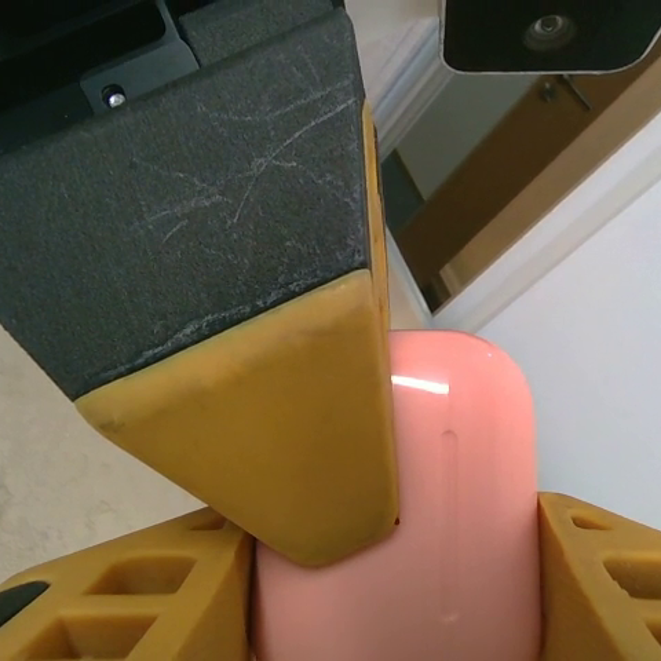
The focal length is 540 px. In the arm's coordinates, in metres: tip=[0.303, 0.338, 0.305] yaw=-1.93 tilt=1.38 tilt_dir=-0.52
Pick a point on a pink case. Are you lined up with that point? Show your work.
Pink case: at (446, 591)
Where the gripper would land if it went straight down: (400, 522)
Gap right in the image ≈ 0.001 m
Gap up in the image ≈ -0.015 m
Image right, in the arm's axes = (cos(yaw), sin(yaw)) = (cos(-1.93), sin(-1.93)) = (-0.352, -0.936)
Image up, in the arm's axes = (-sin(yaw), cos(yaw)) = (0.936, -0.352)
Move = gap right × image right + gap up × image up = 0.001 × (-0.352, -0.936) + (-0.015) × (0.936, -0.352) = (-0.014, 0.004) m
Target = tip + move = (0.303, 0.338) + (-0.014, 0.004) = (0.289, 0.342) m
Length of the move = √((-0.014)² + 0.004²) = 0.015 m
Lined up (within 0.02 m)? 0.015 < 0.02, so yes
